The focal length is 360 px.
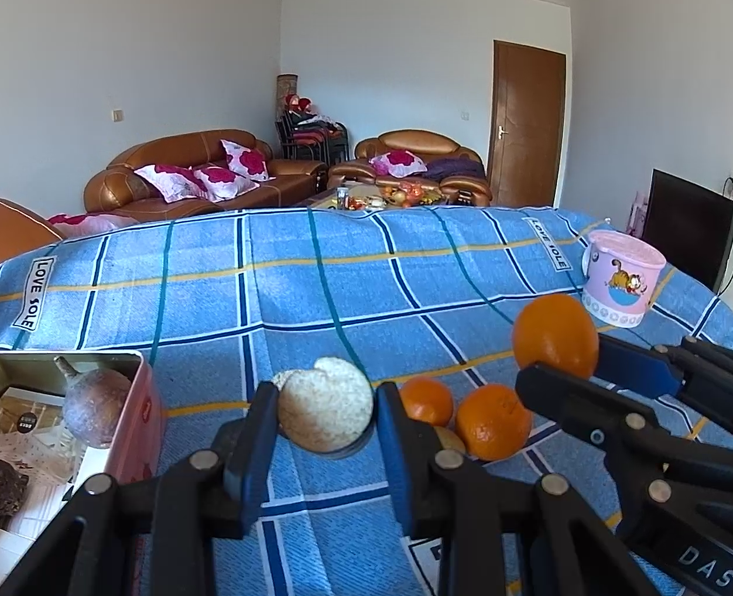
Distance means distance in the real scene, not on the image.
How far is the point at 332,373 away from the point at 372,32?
4.572 m

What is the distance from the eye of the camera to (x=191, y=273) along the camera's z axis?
1.043ft

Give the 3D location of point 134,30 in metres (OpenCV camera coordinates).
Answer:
(-1.686, -2.078, 1.715)

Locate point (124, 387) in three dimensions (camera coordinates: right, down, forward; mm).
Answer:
(-134, 51, 163)

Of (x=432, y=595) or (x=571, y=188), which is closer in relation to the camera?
(x=432, y=595)

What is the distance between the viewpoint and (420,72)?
11.591ft

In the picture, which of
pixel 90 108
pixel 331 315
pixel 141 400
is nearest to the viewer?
pixel 141 400

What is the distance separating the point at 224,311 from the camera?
0.970ft

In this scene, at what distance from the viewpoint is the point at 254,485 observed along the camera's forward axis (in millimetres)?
76

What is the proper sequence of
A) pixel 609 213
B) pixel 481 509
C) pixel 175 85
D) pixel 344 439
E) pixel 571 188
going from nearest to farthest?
pixel 481 509
pixel 344 439
pixel 175 85
pixel 609 213
pixel 571 188

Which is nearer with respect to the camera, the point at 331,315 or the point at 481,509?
the point at 481,509

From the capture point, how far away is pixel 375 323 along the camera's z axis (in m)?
0.308

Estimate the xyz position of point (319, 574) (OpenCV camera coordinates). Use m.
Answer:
(-0.017, 0.121, 0.121)

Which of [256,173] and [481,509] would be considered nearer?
[481,509]

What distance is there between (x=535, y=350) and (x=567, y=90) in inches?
181.13

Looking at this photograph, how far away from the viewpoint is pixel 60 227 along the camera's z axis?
0.941m

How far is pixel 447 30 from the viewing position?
3.233 m

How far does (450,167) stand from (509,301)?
3286mm

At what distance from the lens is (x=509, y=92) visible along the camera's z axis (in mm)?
3435

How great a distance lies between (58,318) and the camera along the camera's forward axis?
24.5 cm

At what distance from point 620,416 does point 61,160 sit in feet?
8.722

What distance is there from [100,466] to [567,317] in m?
0.244

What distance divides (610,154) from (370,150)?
100.49 inches
